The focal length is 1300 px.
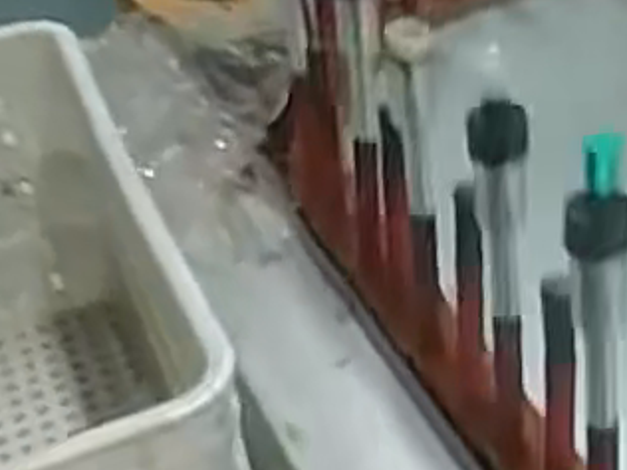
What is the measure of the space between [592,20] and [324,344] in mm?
508

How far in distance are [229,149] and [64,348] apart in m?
0.26

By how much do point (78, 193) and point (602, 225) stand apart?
702 millimetres

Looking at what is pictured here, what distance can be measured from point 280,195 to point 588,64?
331 millimetres

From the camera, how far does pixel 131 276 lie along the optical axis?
1192mm

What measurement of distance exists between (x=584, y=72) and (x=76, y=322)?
0.52m

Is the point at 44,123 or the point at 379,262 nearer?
the point at 379,262

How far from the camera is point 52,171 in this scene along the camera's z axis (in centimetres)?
117.0

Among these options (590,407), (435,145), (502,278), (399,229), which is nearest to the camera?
(590,407)

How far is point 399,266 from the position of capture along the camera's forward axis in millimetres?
976

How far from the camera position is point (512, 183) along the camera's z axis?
64.3 centimetres

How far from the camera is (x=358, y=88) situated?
0.88 metres

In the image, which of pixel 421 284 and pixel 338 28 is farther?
pixel 421 284

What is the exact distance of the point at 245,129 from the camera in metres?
1.11

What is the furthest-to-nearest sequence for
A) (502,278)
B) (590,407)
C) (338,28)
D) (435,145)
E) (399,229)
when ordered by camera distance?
(435,145), (399,229), (338,28), (502,278), (590,407)

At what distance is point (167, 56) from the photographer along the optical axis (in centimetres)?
127.6

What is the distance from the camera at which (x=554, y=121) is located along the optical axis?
1168 millimetres

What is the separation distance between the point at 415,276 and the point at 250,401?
19.8cm

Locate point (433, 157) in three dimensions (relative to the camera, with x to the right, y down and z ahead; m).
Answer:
(0.101, -0.065, 1.085)

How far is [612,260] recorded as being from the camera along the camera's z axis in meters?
0.55

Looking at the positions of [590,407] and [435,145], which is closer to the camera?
[590,407]

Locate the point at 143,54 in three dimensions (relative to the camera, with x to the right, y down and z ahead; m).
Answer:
(-0.160, -0.172, 1.269)

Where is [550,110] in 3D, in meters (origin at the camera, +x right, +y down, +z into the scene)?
(0.216, -0.114, 1.172)
